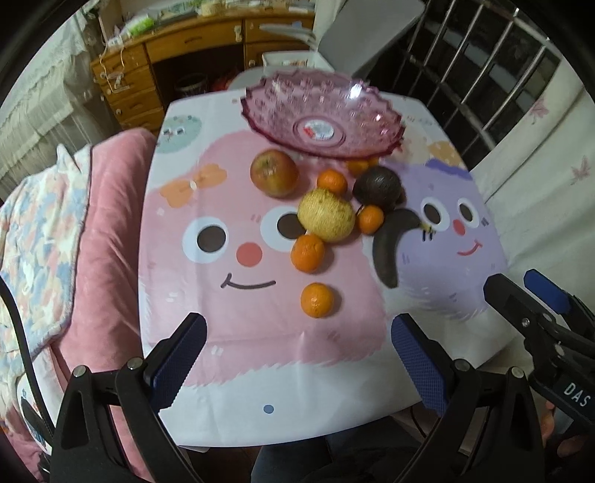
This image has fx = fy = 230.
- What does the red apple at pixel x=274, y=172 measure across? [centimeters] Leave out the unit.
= 6.9
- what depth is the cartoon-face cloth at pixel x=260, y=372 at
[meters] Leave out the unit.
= 0.248
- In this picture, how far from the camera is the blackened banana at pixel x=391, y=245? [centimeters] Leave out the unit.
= 29.4
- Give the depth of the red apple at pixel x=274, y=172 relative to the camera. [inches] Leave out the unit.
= 11.0
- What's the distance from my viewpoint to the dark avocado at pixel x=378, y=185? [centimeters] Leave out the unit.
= 26.9
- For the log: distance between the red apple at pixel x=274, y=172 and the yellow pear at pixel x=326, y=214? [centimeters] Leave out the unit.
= 8.8
